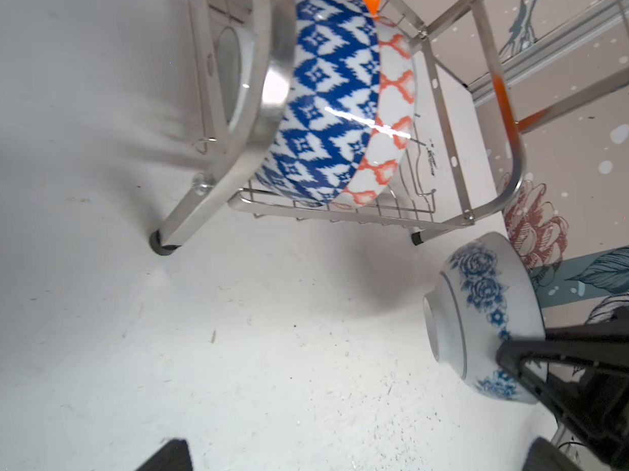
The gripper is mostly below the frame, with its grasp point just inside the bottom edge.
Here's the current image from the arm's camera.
End effector frame, image vertical: up or down toward the dish rack @ (259, 66)?
Answer:
up
Right or left: which way to slide the gripper toward the dish rack @ (259, 66)?
Answer:
left
If the gripper moves 1.5 in in the direction it points, is it still short of the dish rack @ (259, 66), or not? Write 1 for yes and 0 for no.
Answer:
1
